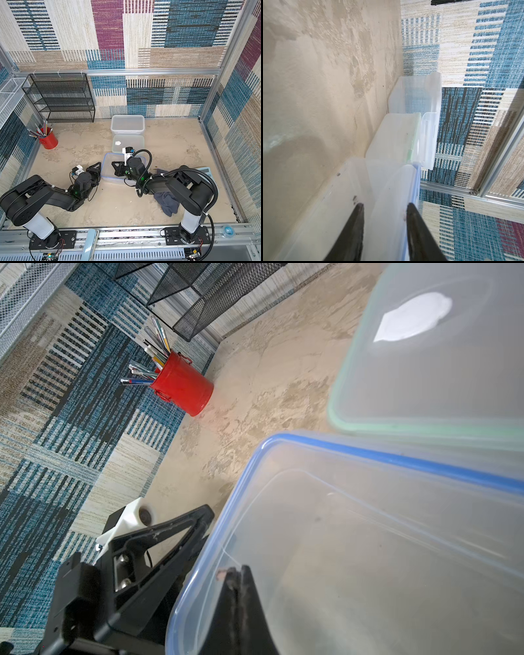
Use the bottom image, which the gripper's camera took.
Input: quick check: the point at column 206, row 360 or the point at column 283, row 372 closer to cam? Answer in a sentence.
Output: Out of the point at column 206, row 360 and the point at column 283, row 372, closest to the camera is the point at column 283, row 372.
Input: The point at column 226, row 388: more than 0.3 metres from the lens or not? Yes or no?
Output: Yes
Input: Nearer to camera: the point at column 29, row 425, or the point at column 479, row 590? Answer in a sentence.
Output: Between the point at column 29, row 425 and the point at column 479, row 590, the one closer to the camera is the point at column 479, row 590.
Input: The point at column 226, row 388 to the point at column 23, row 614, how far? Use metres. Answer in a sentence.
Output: The point at column 226, row 388 and the point at column 23, row 614 sit about 0.671 metres from each other.
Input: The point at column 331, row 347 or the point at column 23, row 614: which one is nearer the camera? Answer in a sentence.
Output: Measured from the camera, the closer of the point at column 331, row 347 and the point at column 23, row 614 is the point at column 331, row 347.
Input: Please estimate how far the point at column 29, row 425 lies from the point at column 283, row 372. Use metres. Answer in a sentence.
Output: The distance of the point at column 29, row 425 from the point at column 283, row 372 is about 0.567 metres.
